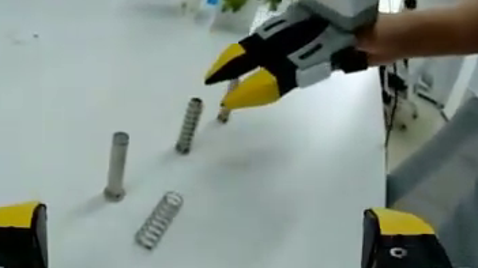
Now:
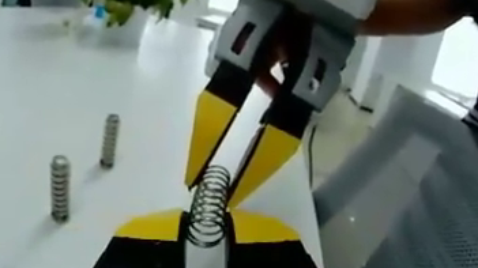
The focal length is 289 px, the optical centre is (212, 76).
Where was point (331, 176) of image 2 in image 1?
[404, 162]
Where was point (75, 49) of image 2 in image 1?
[192, 28]
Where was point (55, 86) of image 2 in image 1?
[176, 56]
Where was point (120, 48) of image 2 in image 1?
[233, 31]
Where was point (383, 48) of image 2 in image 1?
out of view
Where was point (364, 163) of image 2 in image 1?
[432, 153]
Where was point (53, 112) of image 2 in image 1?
[177, 76]
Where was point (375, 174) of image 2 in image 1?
[440, 164]
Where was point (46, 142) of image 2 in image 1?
[172, 97]
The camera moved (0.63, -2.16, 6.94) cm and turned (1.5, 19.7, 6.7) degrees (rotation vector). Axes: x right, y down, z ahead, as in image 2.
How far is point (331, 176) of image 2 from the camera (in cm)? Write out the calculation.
In image 1: (404, 162)
Lens distortion: too large to triangulate
Estimated depth ~ 32.0 cm
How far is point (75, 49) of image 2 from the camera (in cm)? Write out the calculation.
In image 1: (192, 28)
Lens distortion: too large to triangulate
Estimated depth ~ 66.7 cm
